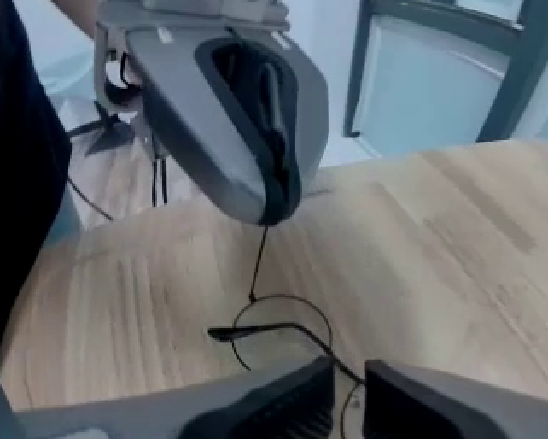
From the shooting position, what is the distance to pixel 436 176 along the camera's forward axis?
9.20 inches

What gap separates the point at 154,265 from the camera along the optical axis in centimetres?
18.2

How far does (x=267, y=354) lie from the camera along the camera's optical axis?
5.27 inches

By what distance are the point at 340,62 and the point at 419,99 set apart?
0.570m

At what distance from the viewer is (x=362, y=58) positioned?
133.0 centimetres

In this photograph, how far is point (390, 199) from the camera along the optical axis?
21.3cm

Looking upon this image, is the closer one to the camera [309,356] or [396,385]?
[396,385]

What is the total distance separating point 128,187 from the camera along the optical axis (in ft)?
5.572

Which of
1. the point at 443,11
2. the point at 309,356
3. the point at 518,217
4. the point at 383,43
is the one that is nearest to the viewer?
the point at 309,356

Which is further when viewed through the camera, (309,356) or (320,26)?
(320,26)

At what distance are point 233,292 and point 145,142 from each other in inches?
4.51

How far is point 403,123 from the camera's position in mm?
1211

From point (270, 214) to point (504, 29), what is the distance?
102.9cm

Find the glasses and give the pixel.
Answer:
(280, 325)

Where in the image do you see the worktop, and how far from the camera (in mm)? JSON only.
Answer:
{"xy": [526, 265], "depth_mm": 147}

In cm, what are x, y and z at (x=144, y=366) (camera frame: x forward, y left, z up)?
(13.4, 7.8, -8.1)

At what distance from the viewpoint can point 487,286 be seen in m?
0.142

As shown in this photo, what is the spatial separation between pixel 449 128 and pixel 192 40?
3.841 ft

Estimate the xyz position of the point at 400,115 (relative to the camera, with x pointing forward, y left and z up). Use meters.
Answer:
(1.218, -0.651, 0.574)
